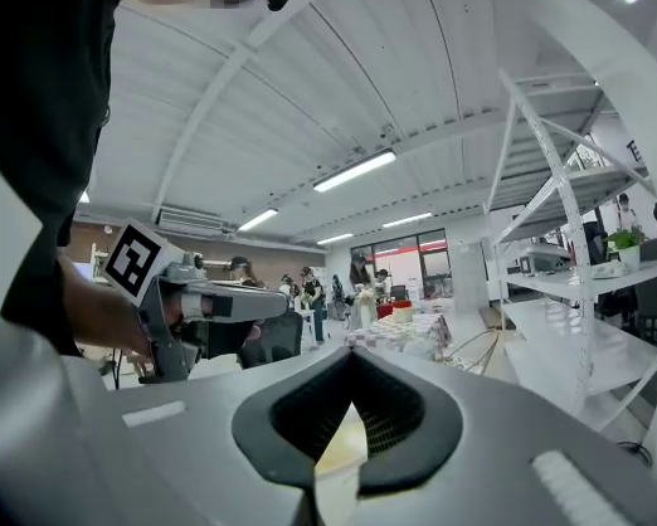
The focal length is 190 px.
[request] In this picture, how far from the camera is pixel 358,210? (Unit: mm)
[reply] 4370 mm
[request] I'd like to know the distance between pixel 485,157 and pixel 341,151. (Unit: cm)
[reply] 237.9 cm
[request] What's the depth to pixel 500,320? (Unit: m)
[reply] 2.681 m
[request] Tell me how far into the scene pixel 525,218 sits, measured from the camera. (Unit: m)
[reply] 0.730 m
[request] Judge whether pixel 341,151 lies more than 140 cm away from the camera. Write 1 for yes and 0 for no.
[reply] 1
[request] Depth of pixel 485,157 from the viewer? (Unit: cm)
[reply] 220.3 cm
